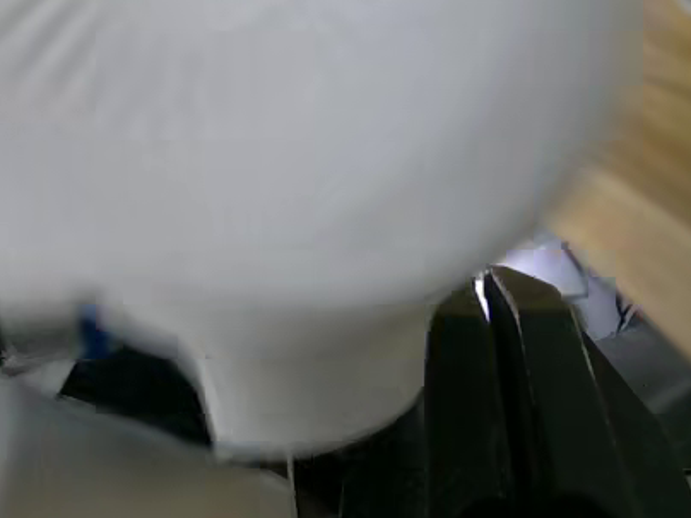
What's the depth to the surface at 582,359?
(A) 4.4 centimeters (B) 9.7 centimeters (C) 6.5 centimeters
C
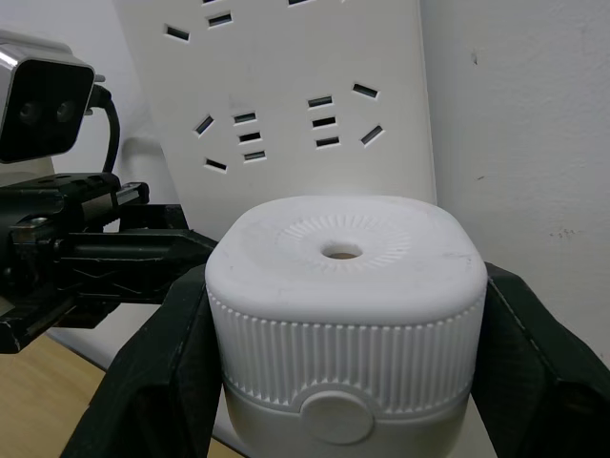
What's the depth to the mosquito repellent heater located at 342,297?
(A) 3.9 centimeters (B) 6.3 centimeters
B
